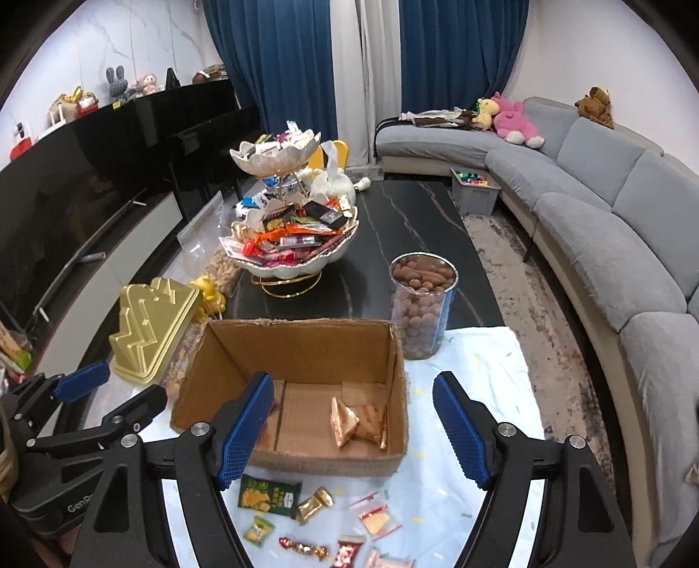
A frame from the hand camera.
### the depth at the gold candy at <315, 505>, in m? Answer in a sentence.
The gold candy at <315, 505> is at a depth of 0.265 m.

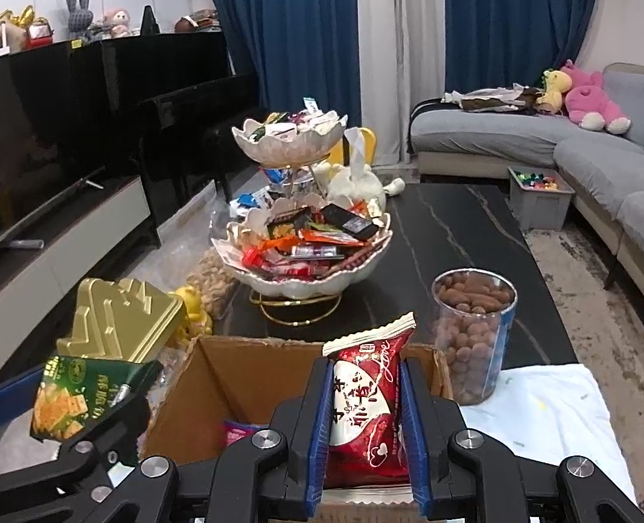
### the depth at pixel <486, 483>, in m? Answer in a sentence.
Pixel <486, 483> is at a depth of 0.056 m.

